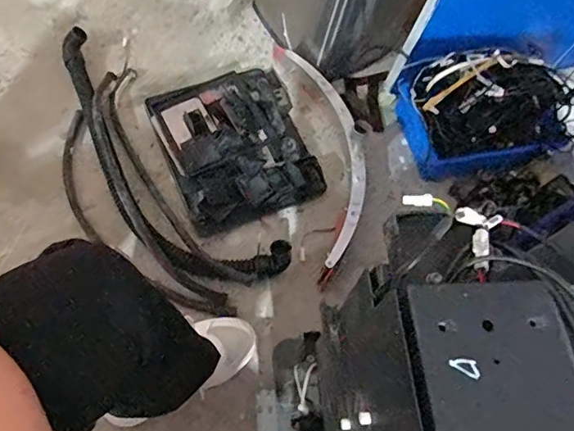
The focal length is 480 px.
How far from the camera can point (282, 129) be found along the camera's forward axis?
100.7cm

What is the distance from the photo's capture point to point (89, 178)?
93.8 cm

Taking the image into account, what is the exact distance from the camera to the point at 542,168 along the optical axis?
1.034 meters

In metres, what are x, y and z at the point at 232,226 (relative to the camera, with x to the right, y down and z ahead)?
(-0.105, 0.021, 0.923)

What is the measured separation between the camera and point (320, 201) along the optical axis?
3.194 ft

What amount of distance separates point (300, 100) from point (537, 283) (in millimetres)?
859

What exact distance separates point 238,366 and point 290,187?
342 millimetres

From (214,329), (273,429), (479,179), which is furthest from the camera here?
(479,179)

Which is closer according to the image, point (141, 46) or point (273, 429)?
point (273, 429)

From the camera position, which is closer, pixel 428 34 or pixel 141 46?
pixel 428 34

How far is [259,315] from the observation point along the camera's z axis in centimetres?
86.9

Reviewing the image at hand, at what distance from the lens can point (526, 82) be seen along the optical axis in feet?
3.130

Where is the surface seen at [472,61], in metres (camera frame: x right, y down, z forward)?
(0.347, -0.291, 0.962)

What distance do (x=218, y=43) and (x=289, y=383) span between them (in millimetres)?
820

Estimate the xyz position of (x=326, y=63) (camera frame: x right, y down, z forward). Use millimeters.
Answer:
(82, -328, 1063)

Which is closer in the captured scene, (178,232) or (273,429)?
(273,429)

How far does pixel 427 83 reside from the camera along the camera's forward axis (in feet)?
3.272

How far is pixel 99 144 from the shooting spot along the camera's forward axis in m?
0.968

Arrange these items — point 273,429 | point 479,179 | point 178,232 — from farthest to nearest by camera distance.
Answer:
point 479,179 > point 178,232 > point 273,429

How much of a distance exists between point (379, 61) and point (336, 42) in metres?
0.163

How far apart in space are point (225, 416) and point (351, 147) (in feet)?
1.810

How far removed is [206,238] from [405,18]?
63.7cm

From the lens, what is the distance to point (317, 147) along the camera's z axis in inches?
41.52
